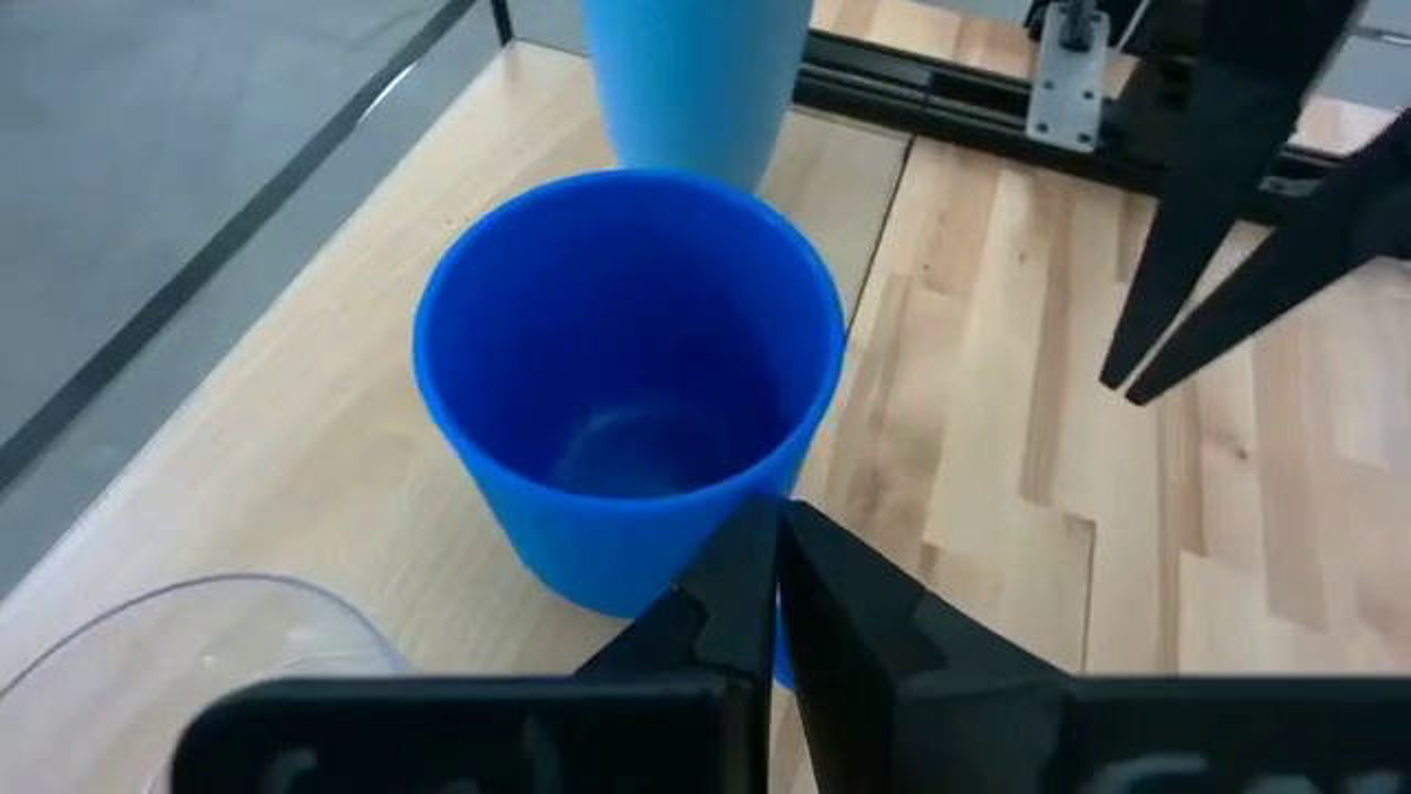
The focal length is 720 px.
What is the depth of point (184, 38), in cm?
185.4
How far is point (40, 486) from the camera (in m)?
1.217
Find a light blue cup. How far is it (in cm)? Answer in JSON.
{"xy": [693, 56], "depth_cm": 20.6}
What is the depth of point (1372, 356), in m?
0.444
